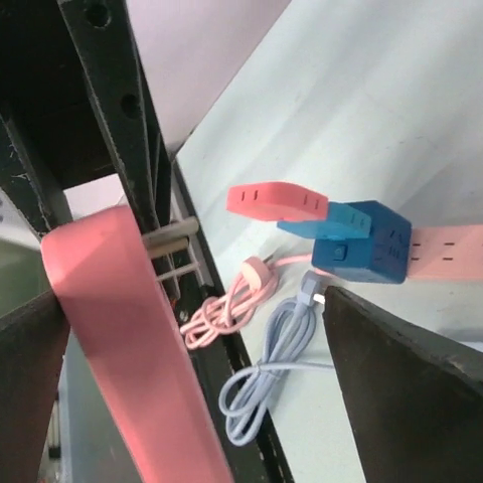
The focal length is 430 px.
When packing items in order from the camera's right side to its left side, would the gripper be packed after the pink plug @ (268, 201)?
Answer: yes
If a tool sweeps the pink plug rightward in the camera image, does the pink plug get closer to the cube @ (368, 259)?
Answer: yes
